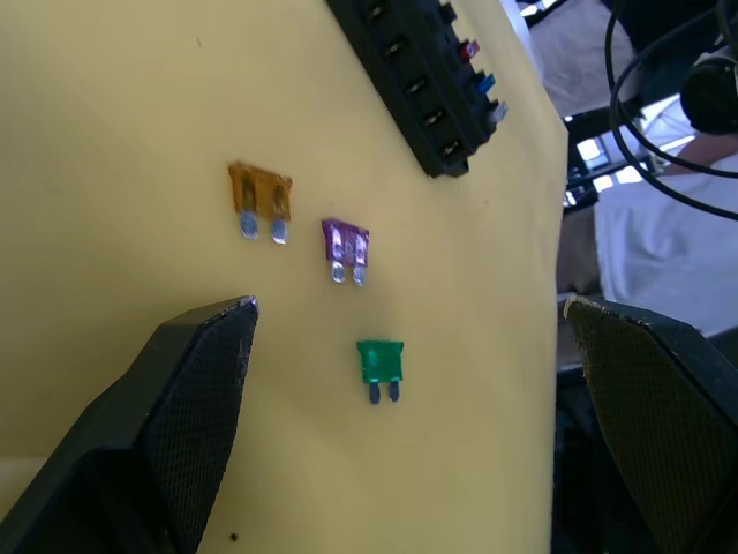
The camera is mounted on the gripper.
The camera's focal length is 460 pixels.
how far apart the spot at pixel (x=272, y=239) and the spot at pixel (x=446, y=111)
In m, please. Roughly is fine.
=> roughly 0.11 m
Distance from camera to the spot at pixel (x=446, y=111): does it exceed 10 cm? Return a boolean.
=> True
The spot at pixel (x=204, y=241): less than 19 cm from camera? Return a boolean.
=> True
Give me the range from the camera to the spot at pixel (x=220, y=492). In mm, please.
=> Maybe 83 mm.
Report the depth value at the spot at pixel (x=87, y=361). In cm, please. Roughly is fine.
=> The depth is 8 cm.
